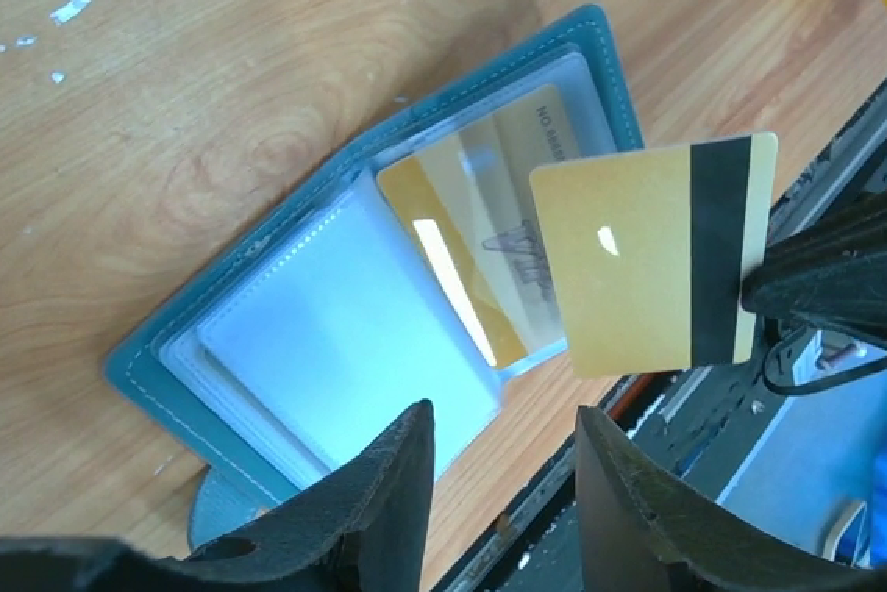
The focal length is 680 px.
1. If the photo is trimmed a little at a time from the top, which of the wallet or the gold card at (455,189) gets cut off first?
the gold card
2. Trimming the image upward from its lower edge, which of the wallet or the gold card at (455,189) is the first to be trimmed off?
the wallet
